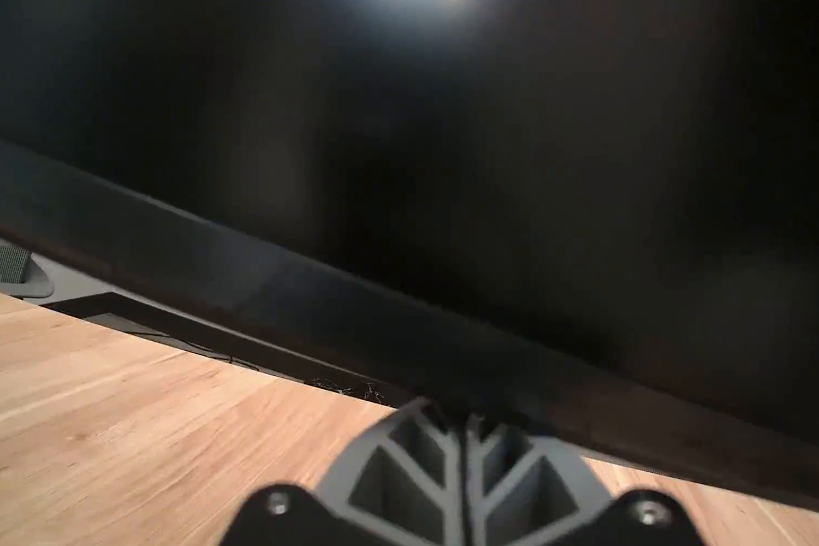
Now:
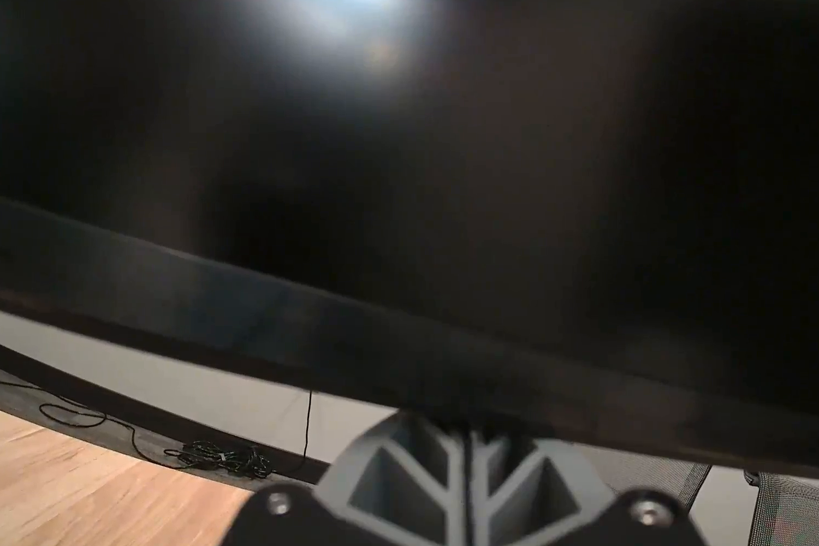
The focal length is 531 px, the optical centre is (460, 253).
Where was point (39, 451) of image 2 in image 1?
[182, 371]
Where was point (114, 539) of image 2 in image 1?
[258, 444]
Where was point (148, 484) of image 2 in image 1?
[286, 397]
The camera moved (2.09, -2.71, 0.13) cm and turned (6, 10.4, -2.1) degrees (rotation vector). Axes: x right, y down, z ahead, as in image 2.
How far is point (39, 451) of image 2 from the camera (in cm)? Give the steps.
Same point in image 1: (182, 371)
Lens distortion: too large to triangulate
Depth ≈ 41.1 cm
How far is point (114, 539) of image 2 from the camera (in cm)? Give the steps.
Same point in image 1: (258, 444)
Lens distortion: too large to triangulate
Depth ≈ 34.2 cm
